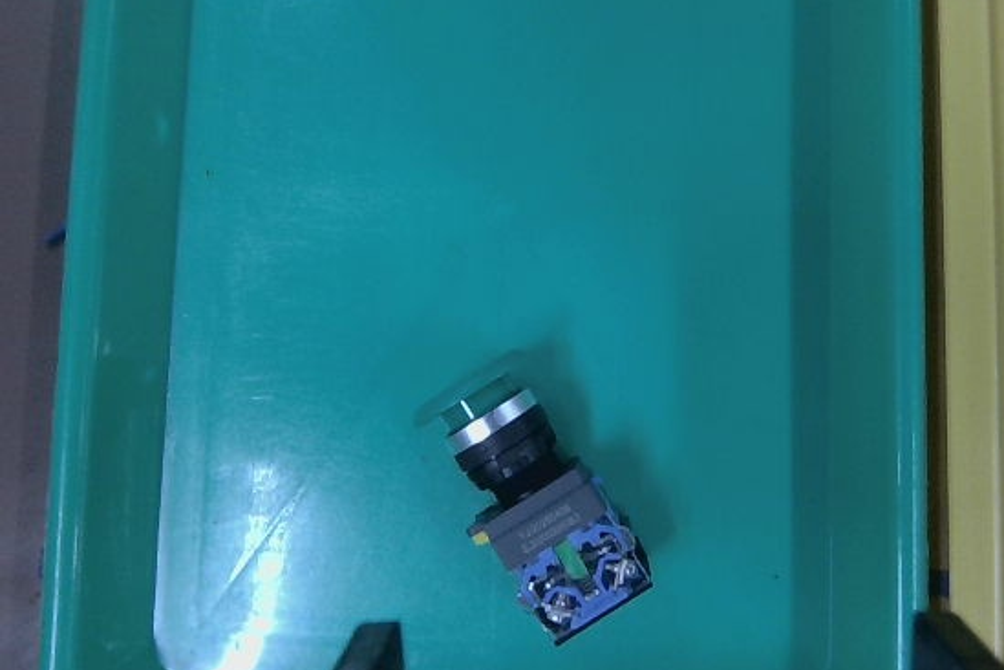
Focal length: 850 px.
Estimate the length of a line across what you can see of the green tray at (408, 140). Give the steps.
Real size: about 24.6 cm
Edges: (63, 330), (922, 330)
Size in pixels = 922 - 63 = 859 px
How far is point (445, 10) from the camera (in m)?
0.278
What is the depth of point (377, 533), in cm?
26.6
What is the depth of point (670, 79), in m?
0.276
